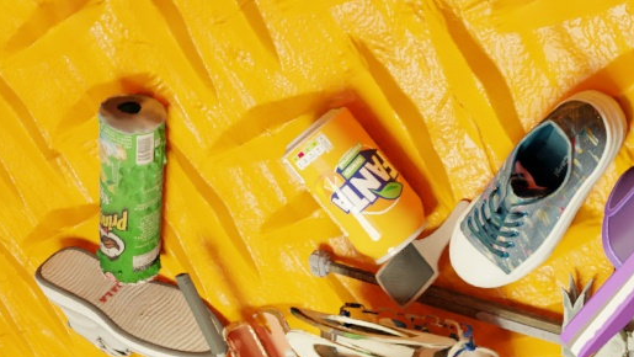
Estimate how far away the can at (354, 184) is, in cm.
108.8
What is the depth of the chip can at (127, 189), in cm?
125.4
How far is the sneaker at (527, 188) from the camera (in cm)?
99.6
